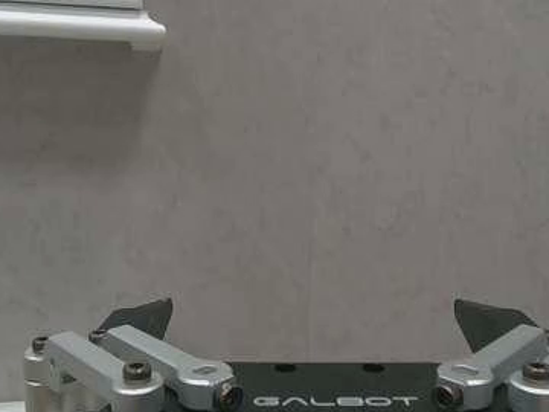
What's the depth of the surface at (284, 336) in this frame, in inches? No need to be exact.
27

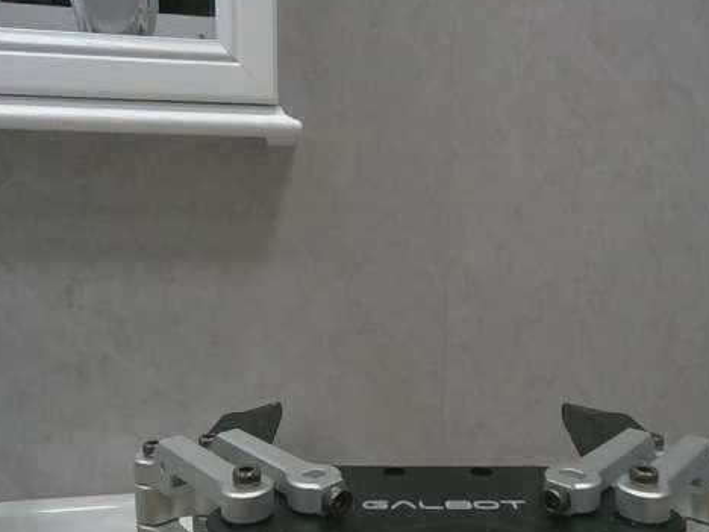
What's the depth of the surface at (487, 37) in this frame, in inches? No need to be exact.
24

